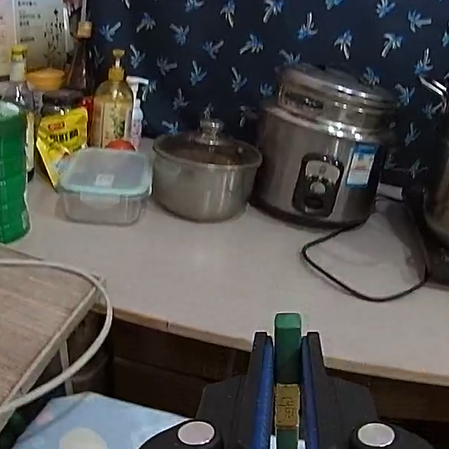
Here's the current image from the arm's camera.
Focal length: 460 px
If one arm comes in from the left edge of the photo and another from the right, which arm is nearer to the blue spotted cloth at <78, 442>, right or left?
Left
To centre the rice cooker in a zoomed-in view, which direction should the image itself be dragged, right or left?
Left
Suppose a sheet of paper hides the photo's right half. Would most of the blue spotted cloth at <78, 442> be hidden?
No
